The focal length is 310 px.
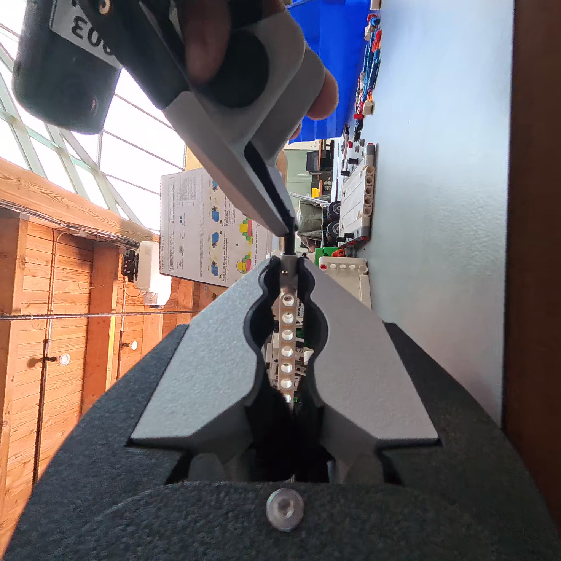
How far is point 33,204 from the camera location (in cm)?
246.1

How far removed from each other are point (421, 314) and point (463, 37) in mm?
97

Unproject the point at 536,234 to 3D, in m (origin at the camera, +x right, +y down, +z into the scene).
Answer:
(0.060, -0.010, 0.070)

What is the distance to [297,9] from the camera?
1.109 feet

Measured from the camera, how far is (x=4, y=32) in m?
4.900

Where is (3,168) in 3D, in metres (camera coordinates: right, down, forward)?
(-1.879, -0.750, 2.213)

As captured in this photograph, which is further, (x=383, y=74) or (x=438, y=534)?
(x=383, y=74)

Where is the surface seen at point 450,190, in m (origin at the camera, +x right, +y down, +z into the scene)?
(0.059, -0.030, 0.105)

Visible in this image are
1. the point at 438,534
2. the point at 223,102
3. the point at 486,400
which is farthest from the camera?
the point at 223,102

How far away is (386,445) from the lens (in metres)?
0.061

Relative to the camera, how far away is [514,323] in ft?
0.227

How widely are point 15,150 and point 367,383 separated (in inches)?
230.51

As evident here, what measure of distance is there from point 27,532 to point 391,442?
6.6cm

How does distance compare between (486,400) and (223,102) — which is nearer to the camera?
(486,400)

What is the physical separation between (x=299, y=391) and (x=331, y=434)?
0.288 ft

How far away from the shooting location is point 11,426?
2583 millimetres

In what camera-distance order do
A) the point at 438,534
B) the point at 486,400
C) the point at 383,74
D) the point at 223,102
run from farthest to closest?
1. the point at 383,74
2. the point at 223,102
3. the point at 486,400
4. the point at 438,534

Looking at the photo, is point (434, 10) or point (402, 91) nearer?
point (434, 10)

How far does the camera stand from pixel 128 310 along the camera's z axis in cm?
462.5

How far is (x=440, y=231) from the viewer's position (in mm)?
110

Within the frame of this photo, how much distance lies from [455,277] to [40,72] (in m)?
0.225

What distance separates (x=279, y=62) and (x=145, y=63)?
4.9cm

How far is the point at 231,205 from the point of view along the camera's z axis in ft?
2.380
